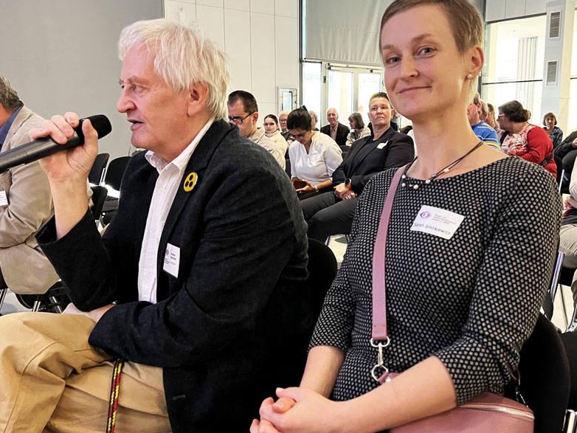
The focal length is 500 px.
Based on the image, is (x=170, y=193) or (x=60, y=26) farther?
(x=60, y=26)

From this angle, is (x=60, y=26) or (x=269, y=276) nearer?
(x=269, y=276)

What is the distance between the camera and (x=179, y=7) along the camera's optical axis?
8214 mm

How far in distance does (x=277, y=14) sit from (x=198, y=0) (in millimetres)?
1587

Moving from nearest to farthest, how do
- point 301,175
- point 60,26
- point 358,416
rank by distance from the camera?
point 358,416
point 301,175
point 60,26

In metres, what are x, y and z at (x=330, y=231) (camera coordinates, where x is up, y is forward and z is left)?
(-0.12, 4.00, -0.33)

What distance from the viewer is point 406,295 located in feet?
3.25

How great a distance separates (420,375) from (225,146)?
80 cm

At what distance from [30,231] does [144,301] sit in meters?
1.24

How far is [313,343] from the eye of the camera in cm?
116

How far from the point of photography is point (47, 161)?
4.65 ft

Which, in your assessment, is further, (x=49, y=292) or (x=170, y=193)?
(x=49, y=292)

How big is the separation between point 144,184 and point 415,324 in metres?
0.98

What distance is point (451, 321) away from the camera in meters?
0.96

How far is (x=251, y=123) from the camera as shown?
14.4 feet

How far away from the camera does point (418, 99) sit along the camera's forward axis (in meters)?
1.06

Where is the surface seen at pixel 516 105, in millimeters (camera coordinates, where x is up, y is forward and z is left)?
(1150, 5037, -2358)

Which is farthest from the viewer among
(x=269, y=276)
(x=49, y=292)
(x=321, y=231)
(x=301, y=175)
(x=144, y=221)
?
(x=301, y=175)

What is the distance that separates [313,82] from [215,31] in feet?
7.60

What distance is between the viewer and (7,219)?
231 centimetres

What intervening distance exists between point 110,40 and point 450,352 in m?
7.95

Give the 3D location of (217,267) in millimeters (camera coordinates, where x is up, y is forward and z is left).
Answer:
(-121, 1209, 168)

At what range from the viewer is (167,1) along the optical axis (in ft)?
26.5
